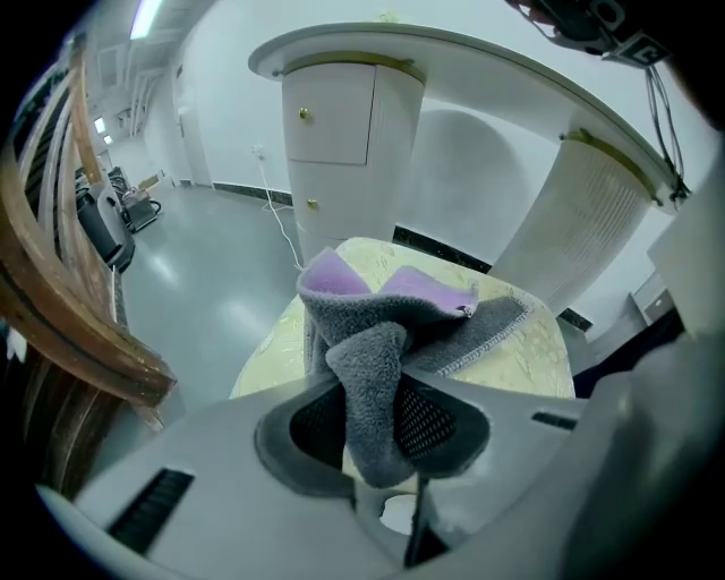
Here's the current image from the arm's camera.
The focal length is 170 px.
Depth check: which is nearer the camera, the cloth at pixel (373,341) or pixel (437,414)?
pixel (437,414)
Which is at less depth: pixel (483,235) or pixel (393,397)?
pixel (393,397)
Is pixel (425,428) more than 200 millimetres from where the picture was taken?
no
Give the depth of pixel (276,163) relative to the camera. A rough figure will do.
988 millimetres
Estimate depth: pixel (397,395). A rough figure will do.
91 millimetres
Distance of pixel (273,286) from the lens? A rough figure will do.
704 millimetres
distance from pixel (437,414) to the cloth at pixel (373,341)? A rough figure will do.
48 millimetres
